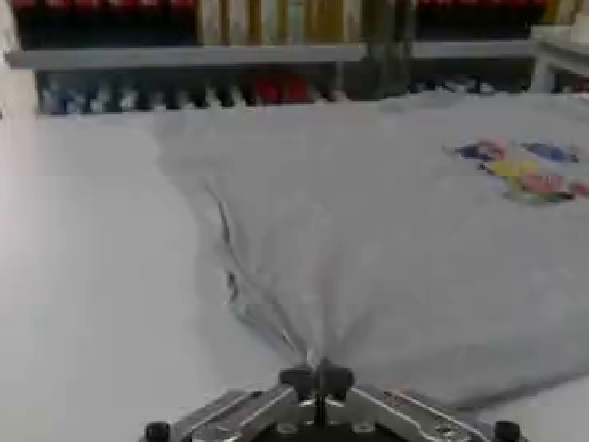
| the shirt at (458, 250) or the spot at pixel (447, 12) farther away | The spot at pixel (447, 12) |
| distance from camera to the spot at pixel (384, 255) | 35.1 cm |
| viewer distance to the spot at pixel (357, 37) | 140.8 cm |
